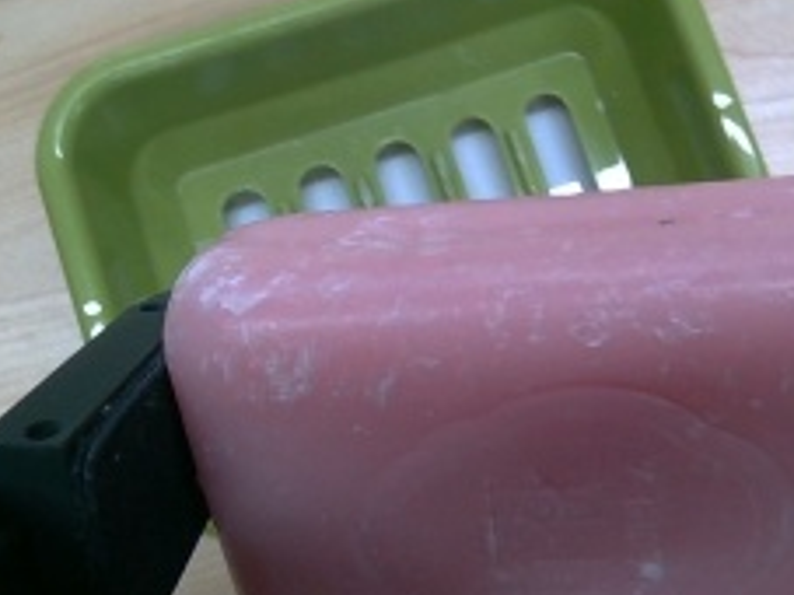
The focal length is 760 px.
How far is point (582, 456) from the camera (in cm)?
7.1
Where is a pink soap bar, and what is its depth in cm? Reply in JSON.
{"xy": [582, 421], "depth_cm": 6.9}
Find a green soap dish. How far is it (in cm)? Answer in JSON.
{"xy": [508, 71], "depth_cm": 16.6}
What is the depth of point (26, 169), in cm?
17.4
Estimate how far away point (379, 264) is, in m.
0.071
